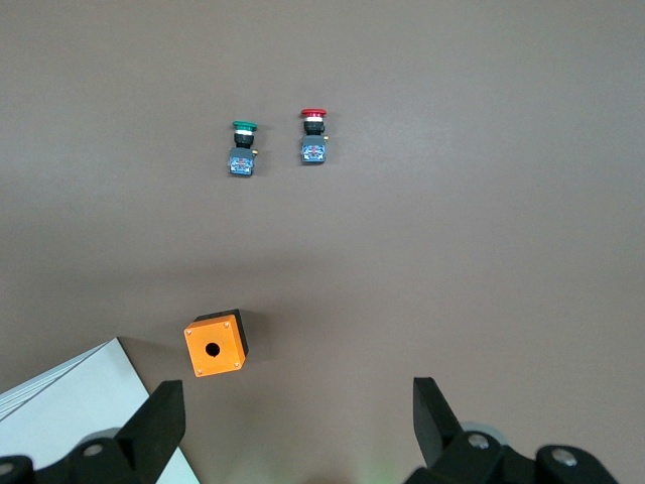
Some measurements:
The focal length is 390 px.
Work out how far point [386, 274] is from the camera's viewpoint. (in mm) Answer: 636 mm
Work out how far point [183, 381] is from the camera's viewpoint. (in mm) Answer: 663 mm
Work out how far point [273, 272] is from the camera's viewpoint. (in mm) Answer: 636 mm
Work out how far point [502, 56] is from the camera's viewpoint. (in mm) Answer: 586 mm
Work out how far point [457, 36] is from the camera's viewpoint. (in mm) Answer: 581 mm
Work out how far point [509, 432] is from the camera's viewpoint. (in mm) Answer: 678 mm
